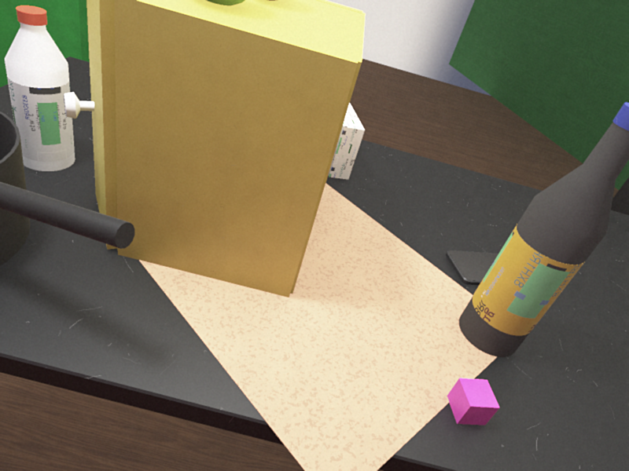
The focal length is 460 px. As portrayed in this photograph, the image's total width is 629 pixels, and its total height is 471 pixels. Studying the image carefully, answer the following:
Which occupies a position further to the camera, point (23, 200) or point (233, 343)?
point (233, 343)

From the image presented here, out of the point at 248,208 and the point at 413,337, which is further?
the point at 413,337

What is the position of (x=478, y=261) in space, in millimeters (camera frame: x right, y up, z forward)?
(247, -40, 693)

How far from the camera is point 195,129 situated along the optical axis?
43.4 centimetres

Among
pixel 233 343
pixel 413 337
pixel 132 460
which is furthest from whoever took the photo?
pixel 132 460

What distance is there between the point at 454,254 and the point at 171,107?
1.510 feet

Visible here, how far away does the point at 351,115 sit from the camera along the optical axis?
0.80 meters

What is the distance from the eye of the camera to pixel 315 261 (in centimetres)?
61.2

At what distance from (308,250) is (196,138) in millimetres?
243

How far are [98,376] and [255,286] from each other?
19.2cm

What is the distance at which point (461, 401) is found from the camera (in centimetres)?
45.9

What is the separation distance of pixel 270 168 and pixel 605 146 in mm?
313

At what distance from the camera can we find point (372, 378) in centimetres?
48.1

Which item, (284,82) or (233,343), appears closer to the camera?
(284,82)

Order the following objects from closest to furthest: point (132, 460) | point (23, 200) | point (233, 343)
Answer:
point (23, 200) → point (233, 343) → point (132, 460)

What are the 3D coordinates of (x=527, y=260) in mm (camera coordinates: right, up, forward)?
(222, -26, 480)

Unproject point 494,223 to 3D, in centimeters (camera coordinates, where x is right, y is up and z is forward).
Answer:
(32.1, 2.2, 82.0)

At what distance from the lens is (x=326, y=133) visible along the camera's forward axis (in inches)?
16.65

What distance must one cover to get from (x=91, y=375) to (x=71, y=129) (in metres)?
0.37

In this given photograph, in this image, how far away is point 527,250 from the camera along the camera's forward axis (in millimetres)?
477

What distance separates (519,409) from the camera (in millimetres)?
497

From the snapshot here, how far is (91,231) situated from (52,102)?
1.029ft

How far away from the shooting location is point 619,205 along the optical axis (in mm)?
1572
